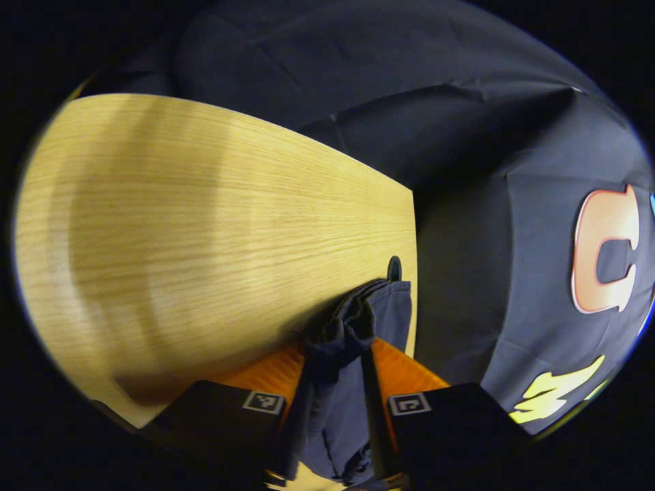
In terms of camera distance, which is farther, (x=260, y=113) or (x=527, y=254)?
(x=260, y=113)

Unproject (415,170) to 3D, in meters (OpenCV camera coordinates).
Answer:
(0.169, -0.171, 0.382)

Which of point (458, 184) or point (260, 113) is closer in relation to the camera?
point (458, 184)

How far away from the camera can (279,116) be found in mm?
401

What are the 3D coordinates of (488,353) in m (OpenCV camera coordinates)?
(0.309, 0.242, 0.290)

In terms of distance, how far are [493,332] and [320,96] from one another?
623mm

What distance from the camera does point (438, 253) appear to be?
361 millimetres

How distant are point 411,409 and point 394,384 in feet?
0.08

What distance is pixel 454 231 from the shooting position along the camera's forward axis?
1.106 feet

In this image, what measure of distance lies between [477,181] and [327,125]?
34.2cm

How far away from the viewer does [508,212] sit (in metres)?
0.27

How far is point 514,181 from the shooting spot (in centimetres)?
25.4

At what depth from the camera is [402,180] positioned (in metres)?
0.40

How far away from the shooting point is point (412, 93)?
308mm

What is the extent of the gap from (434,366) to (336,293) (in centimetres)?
39.0

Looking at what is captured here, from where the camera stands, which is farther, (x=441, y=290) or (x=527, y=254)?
(x=441, y=290)

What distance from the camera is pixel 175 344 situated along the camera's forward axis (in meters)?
0.07

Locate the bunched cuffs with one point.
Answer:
(359, 317)
